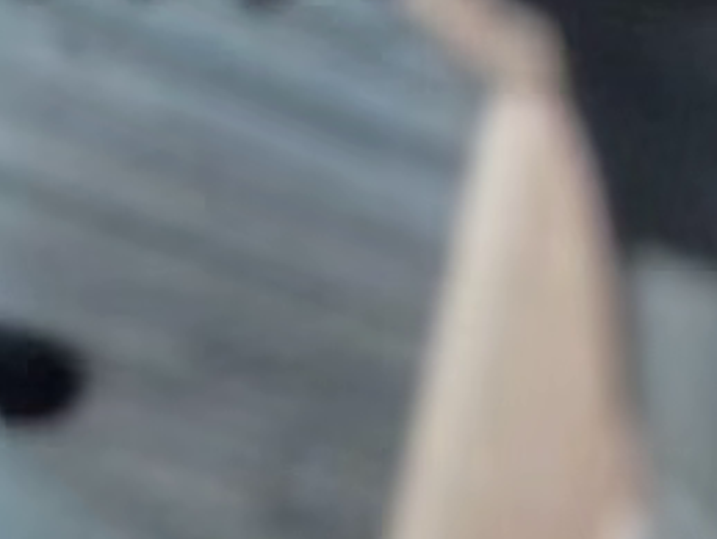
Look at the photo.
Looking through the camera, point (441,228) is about 795 millimetres away.
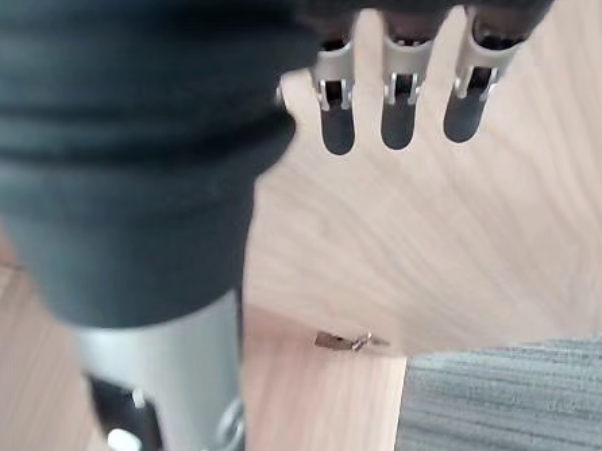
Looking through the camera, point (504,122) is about 209 millimetres away.
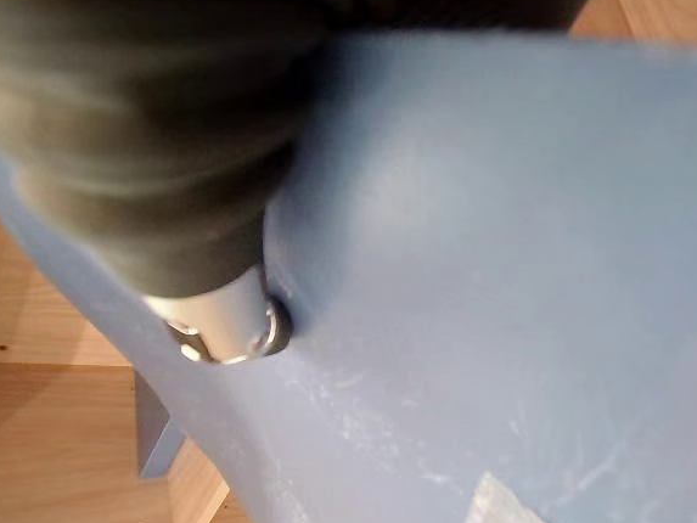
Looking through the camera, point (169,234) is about 65 millimetres away.
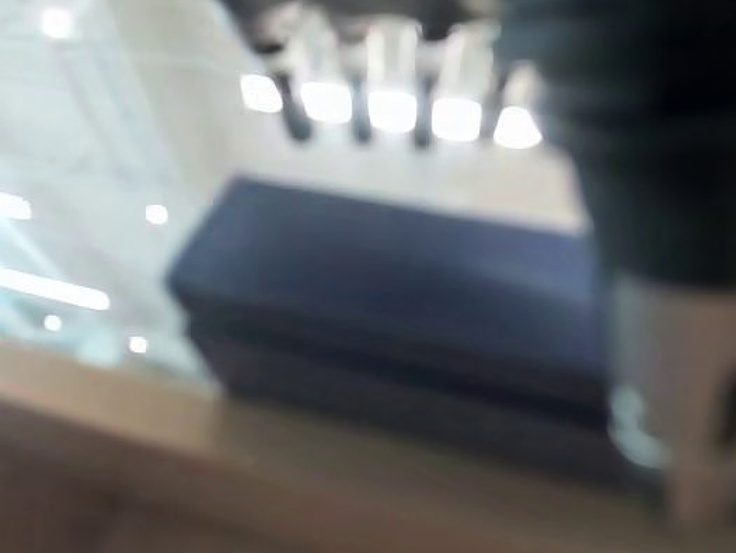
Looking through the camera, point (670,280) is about 76 millimetres away.
